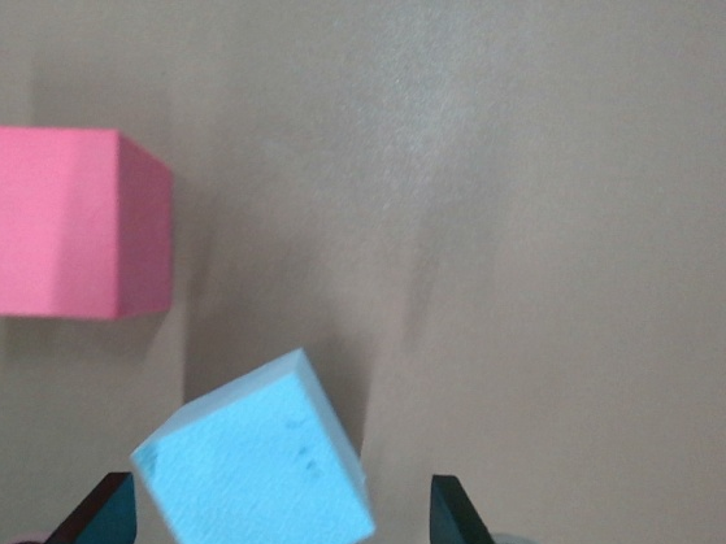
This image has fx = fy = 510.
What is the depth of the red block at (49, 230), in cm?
15.8
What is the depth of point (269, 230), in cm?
21.6
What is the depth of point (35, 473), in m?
0.227
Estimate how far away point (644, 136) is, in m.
0.210
